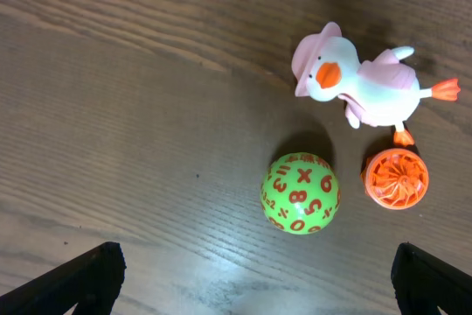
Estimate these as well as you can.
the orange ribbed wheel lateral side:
right
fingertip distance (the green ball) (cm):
11.6
